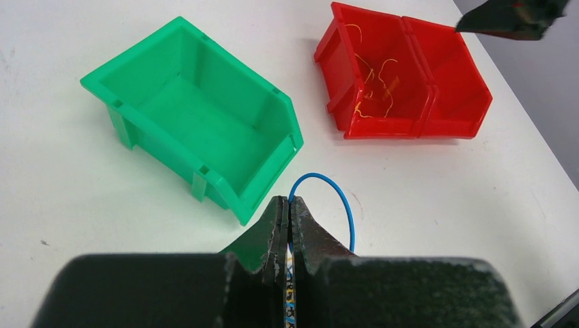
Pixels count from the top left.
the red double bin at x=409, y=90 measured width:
259 millimetres
